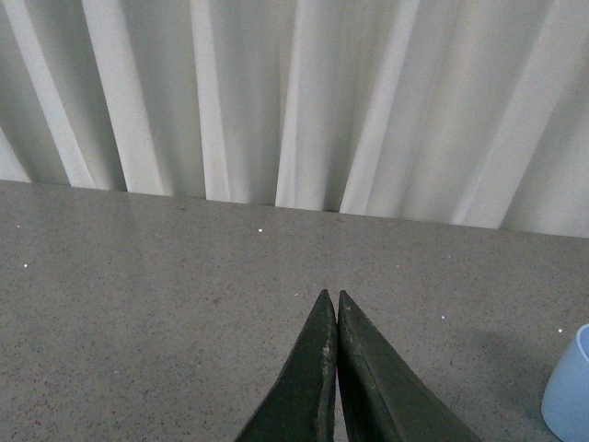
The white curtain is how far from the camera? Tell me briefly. Maybe 535 millimetres.
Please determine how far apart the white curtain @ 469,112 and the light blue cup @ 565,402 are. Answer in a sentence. That's roughly 387 millimetres.
